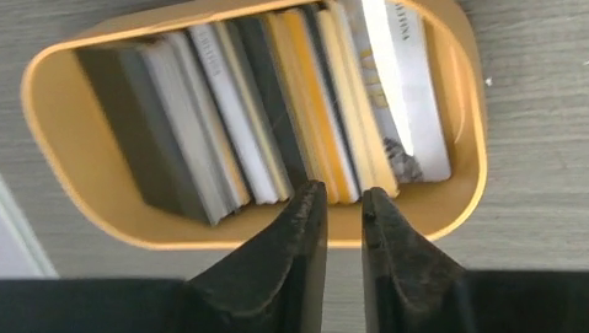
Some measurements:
which is nearer, pixel column 536, row 52 or pixel column 75, row 87
=> Pixel column 536, row 52.
Check which of pixel column 68, row 241 and pixel column 91, row 124 is farther from the camera.
=> Pixel column 68, row 241.
Which has the lower depth value, pixel column 470, row 107 or pixel column 191, row 132?
=> Pixel column 470, row 107.
Calculate the distance from pixel column 191, row 132 to pixel column 536, row 52. No need to be exact.
=> 14 centimeters.
